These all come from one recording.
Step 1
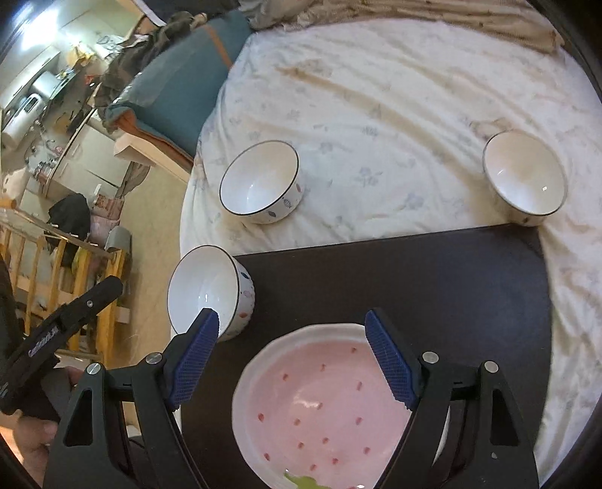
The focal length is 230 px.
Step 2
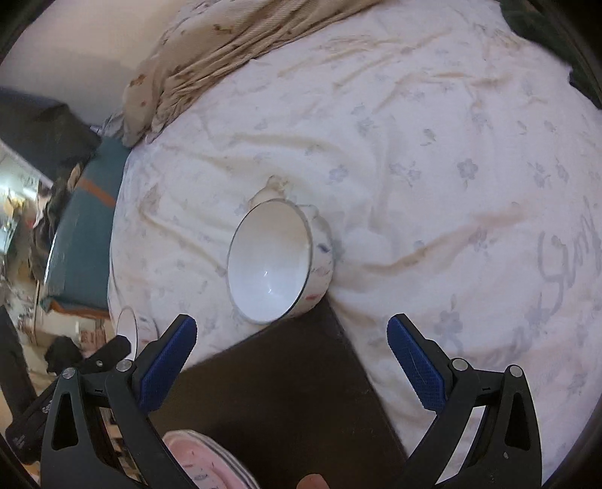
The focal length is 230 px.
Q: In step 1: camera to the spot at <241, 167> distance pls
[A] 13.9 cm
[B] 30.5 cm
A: [B] 30.5 cm
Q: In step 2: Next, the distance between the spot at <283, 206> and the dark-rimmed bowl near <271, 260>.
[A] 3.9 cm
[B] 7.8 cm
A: [B] 7.8 cm
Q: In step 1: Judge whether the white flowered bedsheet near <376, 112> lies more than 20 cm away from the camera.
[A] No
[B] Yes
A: [B] Yes
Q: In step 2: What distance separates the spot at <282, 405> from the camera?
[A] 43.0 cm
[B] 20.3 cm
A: [B] 20.3 cm
